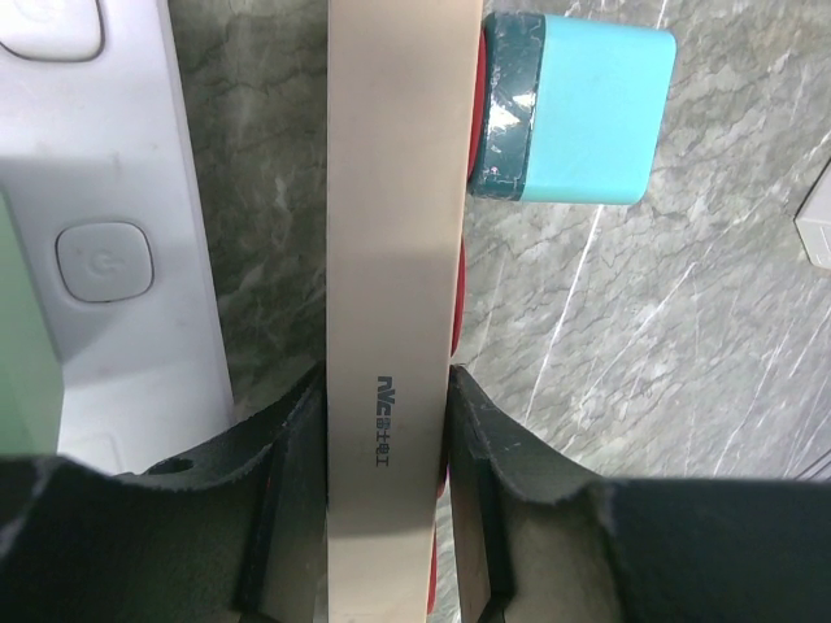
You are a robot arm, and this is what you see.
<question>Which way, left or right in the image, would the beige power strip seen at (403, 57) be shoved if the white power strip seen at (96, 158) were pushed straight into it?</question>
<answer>right</answer>
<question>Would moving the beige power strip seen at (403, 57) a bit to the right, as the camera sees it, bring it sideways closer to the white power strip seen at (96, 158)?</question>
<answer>no</answer>
